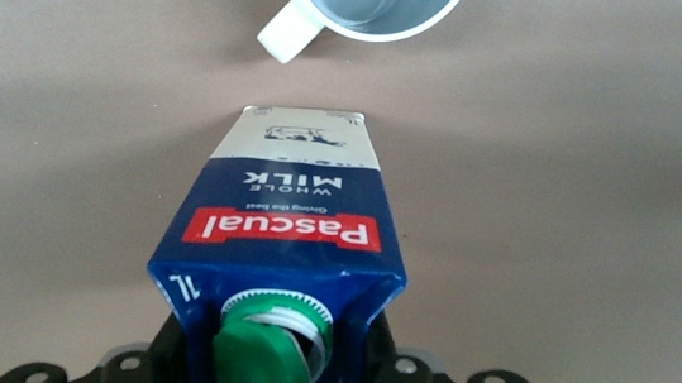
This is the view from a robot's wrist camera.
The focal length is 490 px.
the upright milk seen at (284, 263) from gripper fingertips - 5 centimetres
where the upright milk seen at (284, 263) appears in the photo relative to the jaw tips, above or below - above
